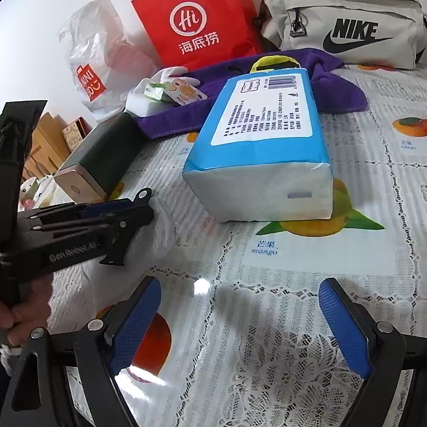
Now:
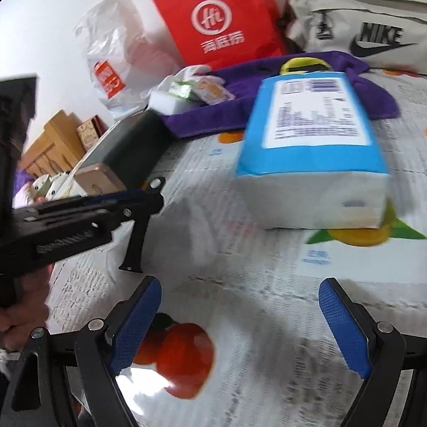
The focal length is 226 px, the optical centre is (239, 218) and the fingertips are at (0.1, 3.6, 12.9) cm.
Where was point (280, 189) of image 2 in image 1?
[225, 183]
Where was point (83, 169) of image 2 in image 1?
[62, 171]
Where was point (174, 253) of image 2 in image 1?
[142, 247]
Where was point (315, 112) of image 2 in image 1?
[266, 108]
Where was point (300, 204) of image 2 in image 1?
[247, 197]
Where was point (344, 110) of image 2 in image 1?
[295, 104]
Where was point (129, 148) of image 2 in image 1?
[105, 149]
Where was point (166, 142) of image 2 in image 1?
[140, 143]
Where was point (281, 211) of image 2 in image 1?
[231, 204]
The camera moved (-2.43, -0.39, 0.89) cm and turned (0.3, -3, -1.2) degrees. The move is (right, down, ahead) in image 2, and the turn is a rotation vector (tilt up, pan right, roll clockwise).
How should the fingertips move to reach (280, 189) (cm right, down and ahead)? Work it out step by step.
Same point in image 1: (225, 183)
Lens distortion: small
Corrected for the turn = (225, 183) rotated by (-0.3, 3, 1.2) degrees = (238, 184)
Disparity in x = 238 - 280 = -42 px
Pixels from centre = 238 - 239 = -1 px
Depth = (focal length * move right - pixels from centre * move ahead) / disparity = (226 * (-2.43) - (-1) * 0.89) / (-42) = (-549.18 - (-0.89)) / (-42) = -548.29 / (-42) = 13.1 cm
Right of the camera = (x - centre x) * depth / focal length = (280 - 239) * 13.1 / 226 = 2.4 cm
Down from the camera = (y - centre y) * depth / focal length = (189 - 218) * 13.1 / 226 = -1.7 cm
Offset = (right, down, depth) - fingertips = (2.4, -1.7, 13.1) - (0.1, 3.6, 12.9) = (2.3, -5.3, 0.2) cm
Between the fingers? no
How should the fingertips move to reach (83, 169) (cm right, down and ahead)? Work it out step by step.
Same point in image 1: (62, 171)
Lens distortion: too large to triangulate
Estimated depth ≈ 21.9 cm
Right of the camera ≈ -18.8 cm
Down from the camera ≈ -5.9 cm
Offset = (right, down, depth) - fingertips = (-18.8, -5.9, 21.9) - (0.1, 3.6, 12.9) = (-18.9, -9.5, 9.0) cm
Between the fingers? no
